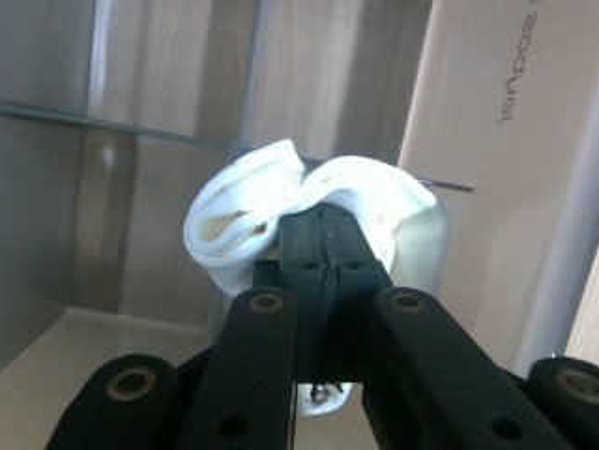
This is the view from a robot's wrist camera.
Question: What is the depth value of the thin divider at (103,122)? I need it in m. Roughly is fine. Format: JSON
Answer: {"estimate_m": 0.13}

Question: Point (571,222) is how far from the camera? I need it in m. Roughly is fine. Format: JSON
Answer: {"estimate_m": 0.08}

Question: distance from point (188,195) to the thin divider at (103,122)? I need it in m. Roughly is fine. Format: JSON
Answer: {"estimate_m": 0.04}

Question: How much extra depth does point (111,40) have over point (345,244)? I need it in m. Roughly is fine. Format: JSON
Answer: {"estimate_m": 0.04}

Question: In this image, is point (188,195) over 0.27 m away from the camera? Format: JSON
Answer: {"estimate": false}

